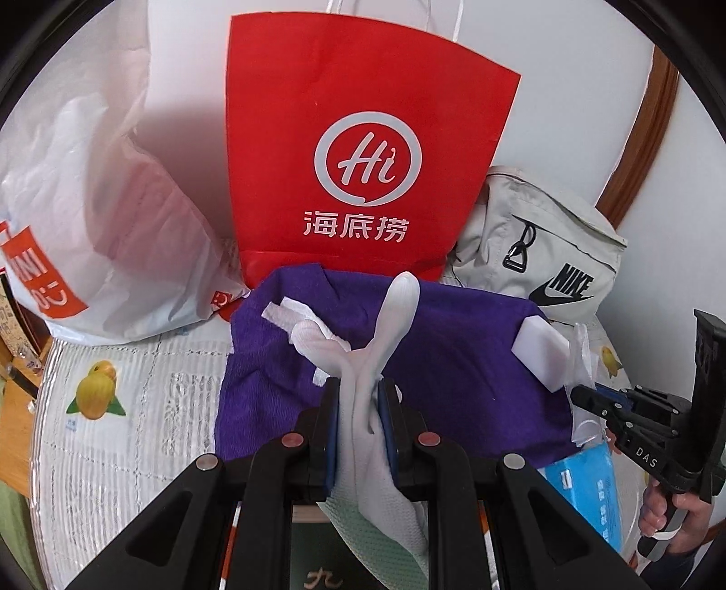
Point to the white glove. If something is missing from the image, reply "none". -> (x=394, y=312)
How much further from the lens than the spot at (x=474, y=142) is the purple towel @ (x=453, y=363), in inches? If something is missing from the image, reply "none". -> ~3.7 inches
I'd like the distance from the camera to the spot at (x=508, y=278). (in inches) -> ~12.4 inches
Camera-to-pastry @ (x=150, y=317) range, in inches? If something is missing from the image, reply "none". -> none
